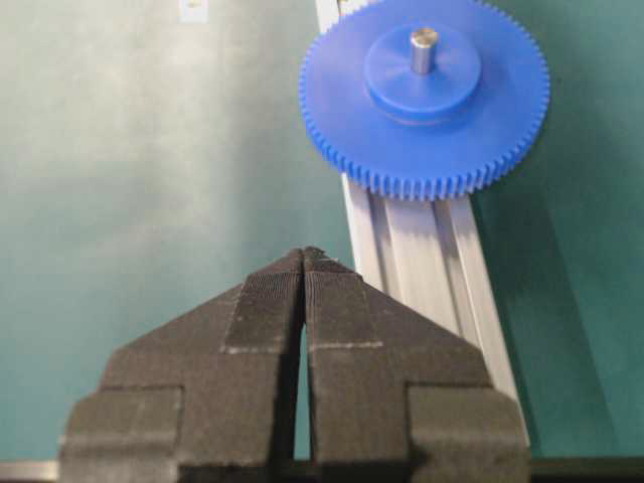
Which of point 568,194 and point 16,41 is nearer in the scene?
point 568,194

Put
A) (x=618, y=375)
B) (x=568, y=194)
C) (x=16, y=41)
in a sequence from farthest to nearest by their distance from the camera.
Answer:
(x=16, y=41)
(x=568, y=194)
(x=618, y=375)

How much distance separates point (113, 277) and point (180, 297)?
3.6 centimetres

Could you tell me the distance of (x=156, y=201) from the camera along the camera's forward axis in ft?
1.11

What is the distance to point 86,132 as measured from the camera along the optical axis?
36.1 cm

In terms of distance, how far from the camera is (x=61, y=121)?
0.36 m

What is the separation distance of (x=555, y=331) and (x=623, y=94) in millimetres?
148

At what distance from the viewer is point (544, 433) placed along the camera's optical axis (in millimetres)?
281

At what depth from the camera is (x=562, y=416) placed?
285 millimetres

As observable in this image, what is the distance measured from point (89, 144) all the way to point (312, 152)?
0.12 metres

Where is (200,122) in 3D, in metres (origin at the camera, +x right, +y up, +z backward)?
(-0.064, 0.071, -0.361)

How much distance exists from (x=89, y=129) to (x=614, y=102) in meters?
0.29

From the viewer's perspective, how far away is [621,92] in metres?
0.36

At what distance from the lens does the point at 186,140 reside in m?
0.36

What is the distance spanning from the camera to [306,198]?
0.34 metres

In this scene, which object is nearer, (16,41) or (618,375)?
(618,375)

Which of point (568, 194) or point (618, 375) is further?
point (568, 194)

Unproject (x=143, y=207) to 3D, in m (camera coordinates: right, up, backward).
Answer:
(-0.090, 0.023, -0.338)

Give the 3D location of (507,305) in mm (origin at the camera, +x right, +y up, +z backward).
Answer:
(89, -25, -307)

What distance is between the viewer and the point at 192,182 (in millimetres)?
344

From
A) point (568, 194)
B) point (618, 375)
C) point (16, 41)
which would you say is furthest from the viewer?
point (16, 41)

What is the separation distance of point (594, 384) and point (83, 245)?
252 millimetres
